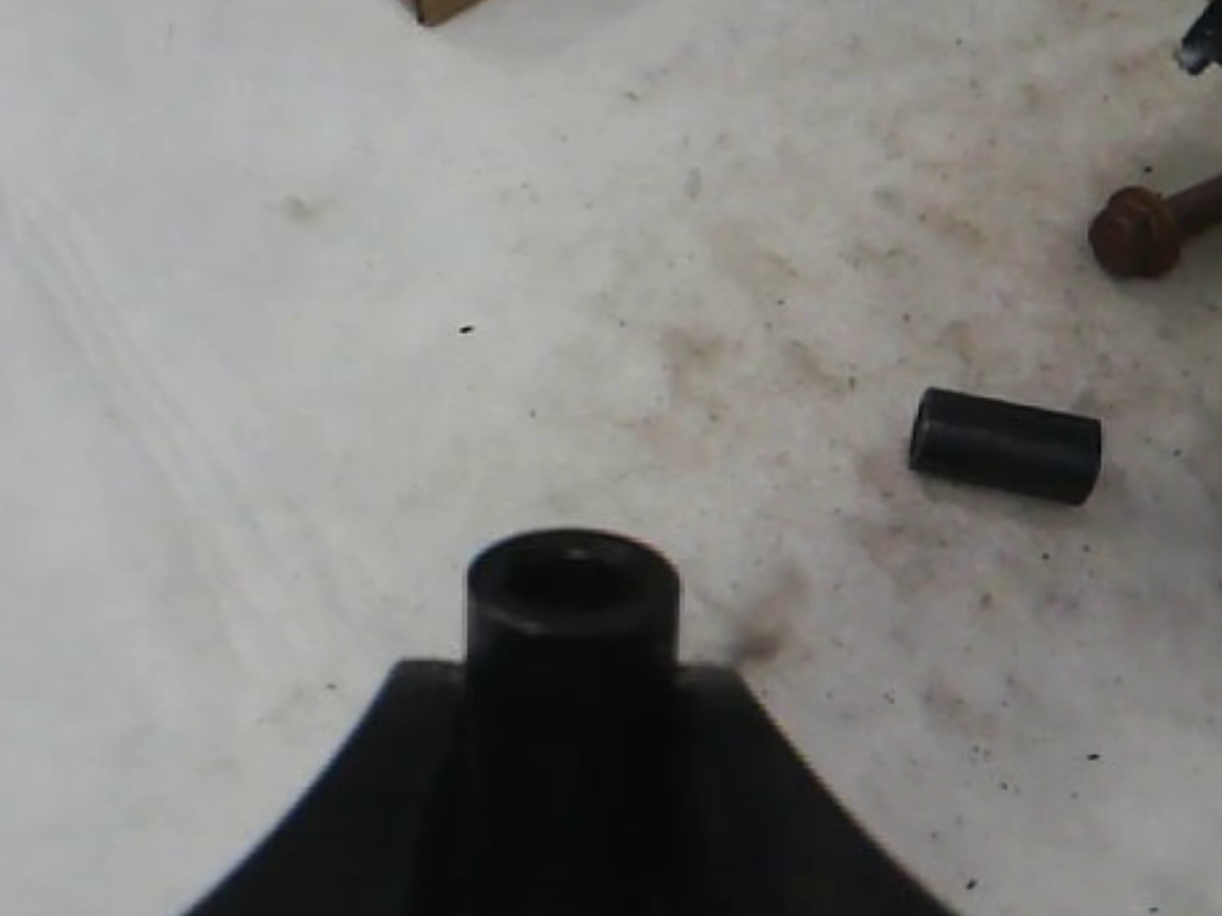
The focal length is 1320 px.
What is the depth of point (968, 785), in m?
0.245
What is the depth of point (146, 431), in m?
0.292
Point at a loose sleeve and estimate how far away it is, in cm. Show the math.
Location: (1003, 447)
Endpoints: (998, 489), (1014, 405)
Apparent size = √((1014 - 998)² + (489 - 405)²) = 86 px
Physical size ≈ 1.7 cm
Distance from the camera = focal length · physical size / apparent size = 1320 · 1.7 / 86 = 26.1 cm
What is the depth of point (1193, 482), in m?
0.271
